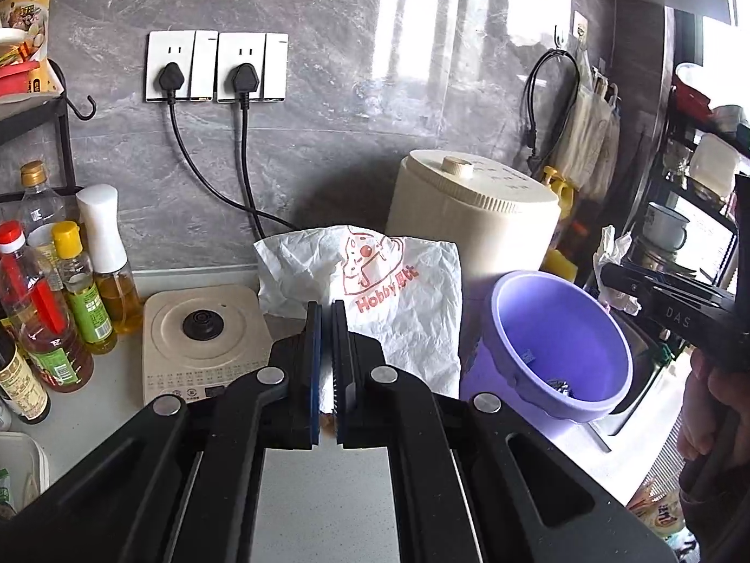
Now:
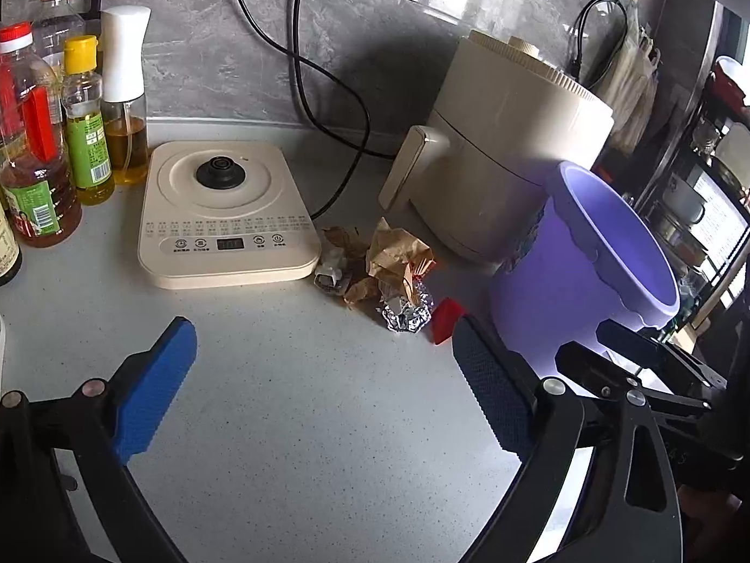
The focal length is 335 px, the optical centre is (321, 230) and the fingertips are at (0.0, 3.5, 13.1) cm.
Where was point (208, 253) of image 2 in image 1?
[198, 400]
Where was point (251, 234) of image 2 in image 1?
[231, 380]
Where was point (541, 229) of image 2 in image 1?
[478, 352]
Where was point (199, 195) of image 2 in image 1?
[187, 347]
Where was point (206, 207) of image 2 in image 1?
[193, 359]
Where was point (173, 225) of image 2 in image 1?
[168, 377]
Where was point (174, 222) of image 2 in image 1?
[169, 375]
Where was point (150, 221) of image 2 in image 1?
[150, 374]
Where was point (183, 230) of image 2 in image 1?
[177, 381]
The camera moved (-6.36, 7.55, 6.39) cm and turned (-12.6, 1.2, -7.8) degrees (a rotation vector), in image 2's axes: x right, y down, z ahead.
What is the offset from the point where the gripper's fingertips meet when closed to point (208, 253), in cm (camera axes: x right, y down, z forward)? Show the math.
In image 1: (198, 400)
Lens distortion: too large to triangulate
Estimated depth ≈ 28.5 cm
Right of the camera ≈ -10.0 cm
Down from the camera ≈ 2.1 cm
Offset = (right, down, depth) − fingertips = (-10.0, 2.1, 28.5) − (0.0, 3.5, 13.1) = (-10.0, -1.4, 15.4) cm
If I closed now, would that point be between the fingertips? no
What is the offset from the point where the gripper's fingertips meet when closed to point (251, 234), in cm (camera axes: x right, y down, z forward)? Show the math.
In image 1: (231, 380)
Lens distortion: too large to triangulate
Estimated depth ≈ 31.5 cm
Right of the camera = (x − centre x) × depth / focal length = (251 − 321) × 31.5 / 335 = -6.6 cm
Down from the camera = (y − centre y) × depth / focal length = (234 − 230) × 31.5 / 335 = 0.4 cm
Offset = (right, down, depth) − fingertips = (-6.6, 0.4, 31.5) − (0.0, 3.5, 13.1) = (-6.6, -3.1, 18.4) cm
If I closed now, would that point be between the fingertips? no
